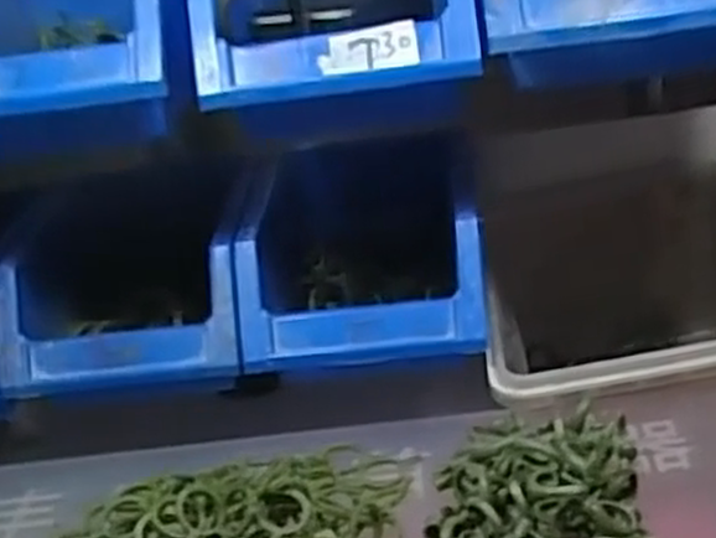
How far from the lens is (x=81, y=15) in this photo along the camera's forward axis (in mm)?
569

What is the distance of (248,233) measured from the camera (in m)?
0.50

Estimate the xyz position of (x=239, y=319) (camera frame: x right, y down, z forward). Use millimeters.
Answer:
(-58, 26, 479)

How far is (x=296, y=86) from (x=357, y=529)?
0.19 metres

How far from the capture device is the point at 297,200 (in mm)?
591

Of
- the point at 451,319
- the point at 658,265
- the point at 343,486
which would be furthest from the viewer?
the point at 658,265

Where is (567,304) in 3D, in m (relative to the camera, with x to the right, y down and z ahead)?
(0.141, 0.024, 0.636)

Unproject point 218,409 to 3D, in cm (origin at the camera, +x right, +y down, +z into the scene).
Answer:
(-10.0, 10.2, 69.2)

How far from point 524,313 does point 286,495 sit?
0.29 meters

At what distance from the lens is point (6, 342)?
1.618 ft

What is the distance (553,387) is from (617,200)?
0.21m

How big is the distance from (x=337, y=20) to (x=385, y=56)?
0.115 ft

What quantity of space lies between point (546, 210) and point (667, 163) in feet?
0.26

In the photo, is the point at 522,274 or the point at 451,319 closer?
the point at 451,319

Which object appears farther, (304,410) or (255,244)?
(304,410)

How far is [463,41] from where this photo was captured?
0.41 metres

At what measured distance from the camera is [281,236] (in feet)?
1.92

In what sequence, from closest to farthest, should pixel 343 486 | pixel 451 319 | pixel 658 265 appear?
pixel 343 486, pixel 451 319, pixel 658 265

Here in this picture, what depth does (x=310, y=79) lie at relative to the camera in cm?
43.1

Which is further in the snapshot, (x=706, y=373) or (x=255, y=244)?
(x=255, y=244)

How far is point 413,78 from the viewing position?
1.382 ft

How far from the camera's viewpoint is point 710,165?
584 millimetres

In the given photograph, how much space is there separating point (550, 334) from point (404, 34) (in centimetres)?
28.2
